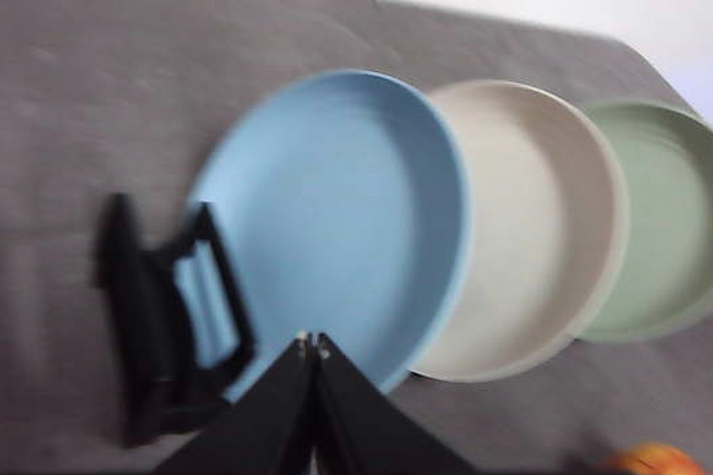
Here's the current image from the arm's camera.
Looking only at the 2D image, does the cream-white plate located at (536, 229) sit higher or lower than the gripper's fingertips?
Higher.
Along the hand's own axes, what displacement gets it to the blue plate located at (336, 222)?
Right: 1.5 cm, down: 5.4 cm, forward: 23.2 cm.
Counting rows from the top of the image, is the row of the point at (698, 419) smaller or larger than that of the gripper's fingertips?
Larger.
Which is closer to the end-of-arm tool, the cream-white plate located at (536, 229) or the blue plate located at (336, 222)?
The blue plate.
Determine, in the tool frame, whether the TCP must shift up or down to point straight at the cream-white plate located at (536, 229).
Down.
